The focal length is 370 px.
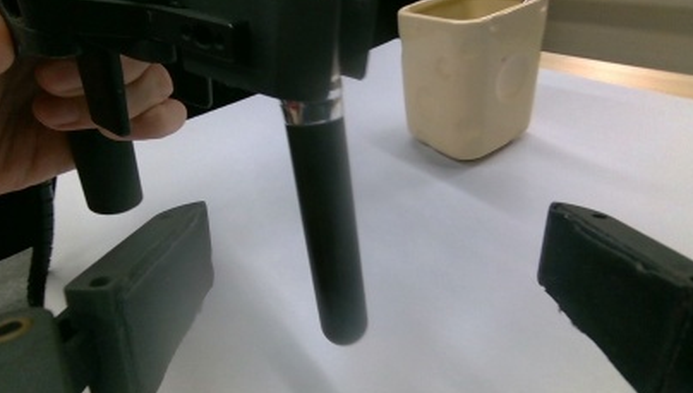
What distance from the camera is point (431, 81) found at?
0.272 m

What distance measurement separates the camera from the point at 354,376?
0.178m

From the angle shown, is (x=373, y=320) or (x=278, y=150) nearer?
(x=373, y=320)

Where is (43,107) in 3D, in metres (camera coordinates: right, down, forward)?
(-0.116, -0.034, 0.140)

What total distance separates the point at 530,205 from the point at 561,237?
0.584ft

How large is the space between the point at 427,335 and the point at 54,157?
19.4 centimetres

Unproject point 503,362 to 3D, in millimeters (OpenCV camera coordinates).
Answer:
(72, 76, 171)

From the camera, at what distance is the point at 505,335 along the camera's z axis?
0.181 metres

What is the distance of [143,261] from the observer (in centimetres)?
6.4

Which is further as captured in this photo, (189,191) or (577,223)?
(189,191)

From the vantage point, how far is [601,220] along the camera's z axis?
80mm

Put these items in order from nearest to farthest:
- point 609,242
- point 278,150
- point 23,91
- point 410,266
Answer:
1. point 609,242
2. point 23,91
3. point 410,266
4. point 278,150

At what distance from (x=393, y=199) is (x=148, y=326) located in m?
0.224

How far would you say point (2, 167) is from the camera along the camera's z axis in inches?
6.06

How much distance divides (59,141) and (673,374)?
21.5 cm

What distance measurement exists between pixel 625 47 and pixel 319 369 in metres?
1.507

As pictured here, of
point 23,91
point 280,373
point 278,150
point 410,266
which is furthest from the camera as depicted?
point 278,150

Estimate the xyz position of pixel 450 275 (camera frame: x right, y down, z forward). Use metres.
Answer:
(0.059, 0.045, 0.214)

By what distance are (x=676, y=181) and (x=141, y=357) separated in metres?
0.308

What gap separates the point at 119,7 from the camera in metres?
0.088

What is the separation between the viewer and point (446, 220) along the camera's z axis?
0.250 metres

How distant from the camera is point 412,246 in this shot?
0.777 ft
